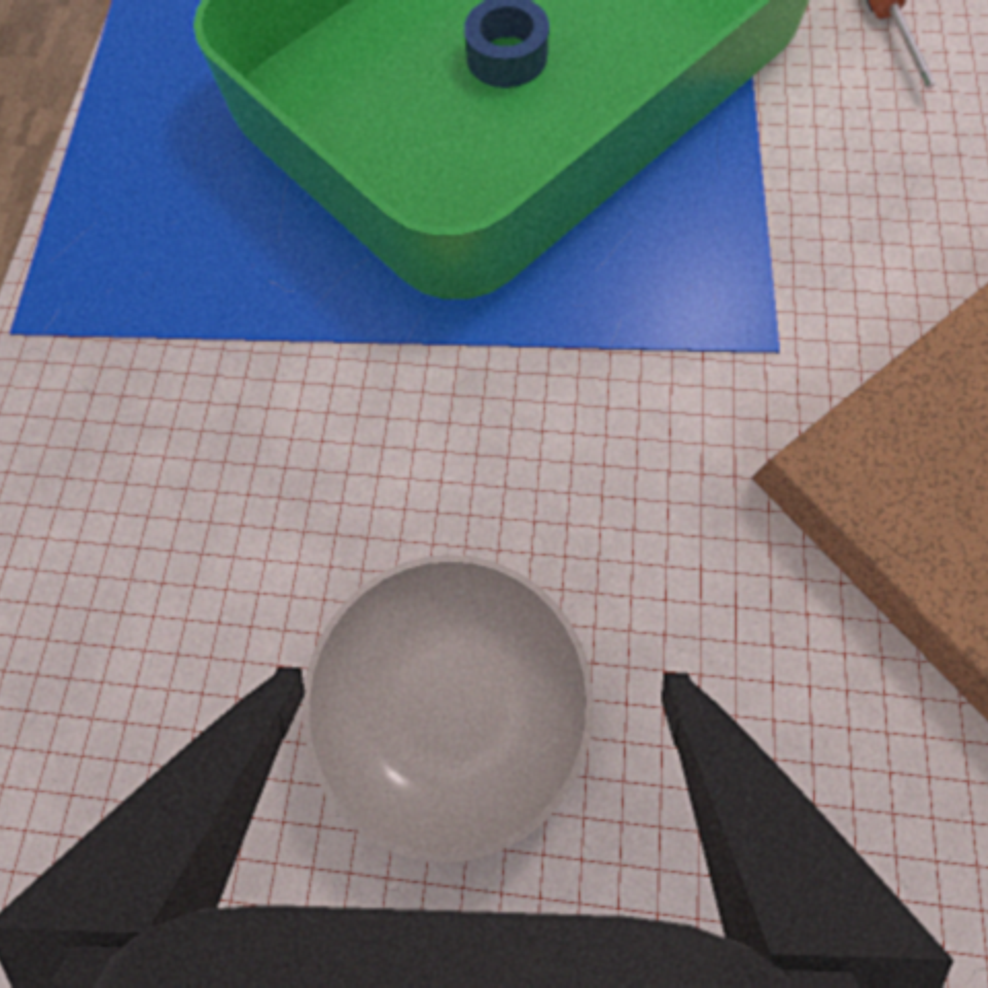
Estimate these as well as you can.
Could you tell me the side and height adjustment to line the gripper up with the bowl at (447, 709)? Use metres.
left: 0.020 m / down: 0.087 m
side-to-side offset of the screwdriver from fingertips
Use metres.
right: 0.235 m
In the wrist view, how should the gripper be shifted to sit in line with the bin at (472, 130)? Use metres.
left: 0.021 m / up: 0.157 m
what's the side-to-side gap from the fingers to the surface at (789, 239)
Use metres.
right: 0.155 m
Distance of the screwdriver from the lens? Use metres.
0.378 m
